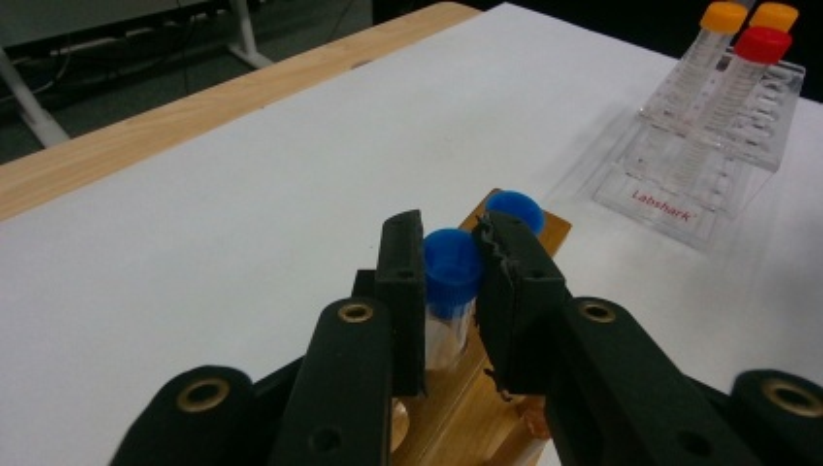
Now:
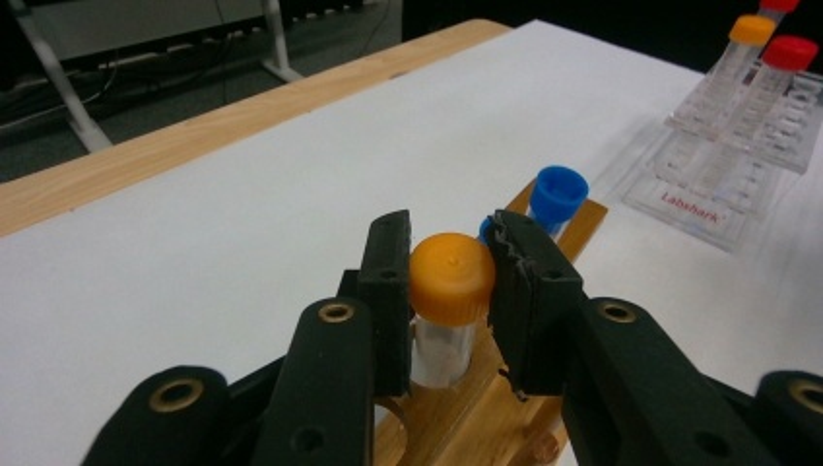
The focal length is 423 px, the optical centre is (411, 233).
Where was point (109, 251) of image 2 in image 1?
[31, 274]
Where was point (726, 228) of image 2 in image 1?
[698, 226]
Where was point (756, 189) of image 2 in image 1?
[727, 186]
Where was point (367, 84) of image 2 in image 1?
[328, 74]
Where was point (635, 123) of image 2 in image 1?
[606, 113]
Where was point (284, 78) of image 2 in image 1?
[252, 64]
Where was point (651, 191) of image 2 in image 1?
[621, 188]
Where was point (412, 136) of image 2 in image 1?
[373, 133]
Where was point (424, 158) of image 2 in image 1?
[385, 156]
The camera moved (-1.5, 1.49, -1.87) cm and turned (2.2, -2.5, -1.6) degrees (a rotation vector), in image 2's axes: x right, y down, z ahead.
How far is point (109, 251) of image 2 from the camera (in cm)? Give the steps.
Match in image 1: (31, 274)
Lens distortion: small
Without the rotation = (31, 274) rotated by (-2.2, 2.5, 1.6) degrees = (61, 279)
Parallax in x = 61 - 109 = -48 px
Pixels from centre = 61 - 411 = -350 px
Depth = (focal length · move right - pixels from centre · move ahead) / parallax = (423 · (-1.5) - (-350) · (-1.87)) / (-48) = (-634.5 - 654.5) / (-48) = -1289 / (-48) = 26.9 cm
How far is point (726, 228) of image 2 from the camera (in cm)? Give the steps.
Match in image 1: (698, 226)
Lens distortion: small
Without the rotation = (698, 226) rotated by (-2.2, 2.5, 1.6) degrees = (726, 251)
Parallax in y = 251 - 228 = 23 px
Pixels from centre = 251 - 233 = 18 px
Depth = (focal length · move down - pixels from centre · move ahead) / parallax = (423 · 1.49 - 18 · (-1.87)) / 23 = (630.27 - (-33.66)) / 23 = 663.93 / 23 = 28.9 cm
